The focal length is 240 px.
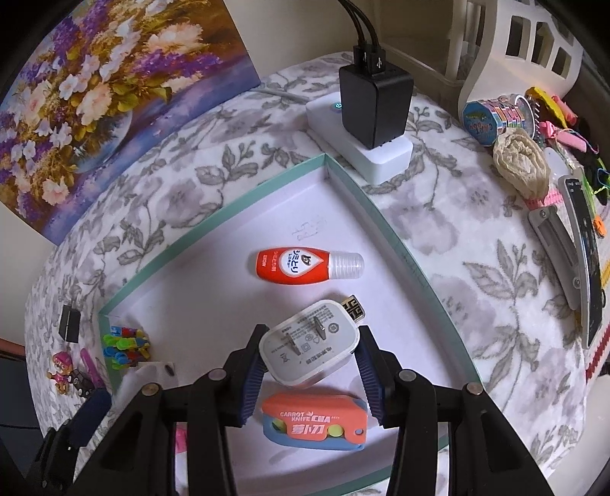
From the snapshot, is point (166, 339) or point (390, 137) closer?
point (390, 137)

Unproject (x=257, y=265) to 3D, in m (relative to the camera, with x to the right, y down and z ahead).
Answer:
(-0.036, -0.002, 0.164)

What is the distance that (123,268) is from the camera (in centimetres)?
22.2

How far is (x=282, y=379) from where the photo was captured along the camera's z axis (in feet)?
0.30

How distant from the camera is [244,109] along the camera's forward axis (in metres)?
0.26

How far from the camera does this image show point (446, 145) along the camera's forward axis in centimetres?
19.2

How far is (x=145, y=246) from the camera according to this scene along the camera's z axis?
0.736 ft

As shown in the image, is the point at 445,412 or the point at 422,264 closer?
the point at 445,412

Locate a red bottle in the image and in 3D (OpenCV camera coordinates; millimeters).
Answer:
(305, 266), at (-3, -2, 157)

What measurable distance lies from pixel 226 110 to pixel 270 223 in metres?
0.23

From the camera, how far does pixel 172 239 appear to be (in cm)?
21.8

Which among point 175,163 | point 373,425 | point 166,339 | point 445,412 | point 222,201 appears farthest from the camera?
point 175,163

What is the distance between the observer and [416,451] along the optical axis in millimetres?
42

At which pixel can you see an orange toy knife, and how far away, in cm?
(314, 419), 12.5 cm

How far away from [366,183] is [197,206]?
6.76 inches

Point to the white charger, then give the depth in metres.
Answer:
[309,350], 0.097 metres

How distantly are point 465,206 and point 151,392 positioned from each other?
244 mm

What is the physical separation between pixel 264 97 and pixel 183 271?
0.26 m

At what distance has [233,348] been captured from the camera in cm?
17.1

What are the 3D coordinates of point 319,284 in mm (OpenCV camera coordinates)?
(7, 12, 173)
